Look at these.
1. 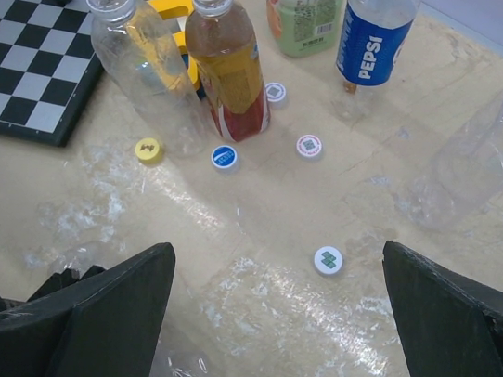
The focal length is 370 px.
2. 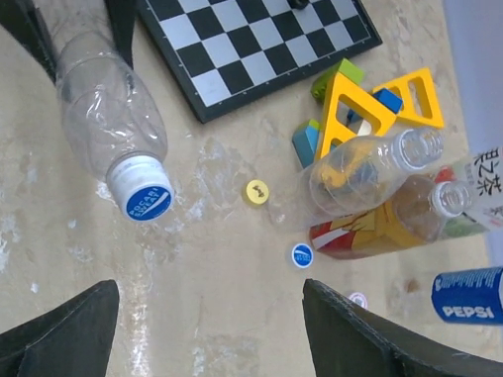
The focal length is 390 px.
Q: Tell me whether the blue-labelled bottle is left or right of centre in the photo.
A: Right.
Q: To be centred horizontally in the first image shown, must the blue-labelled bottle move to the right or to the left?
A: Left.
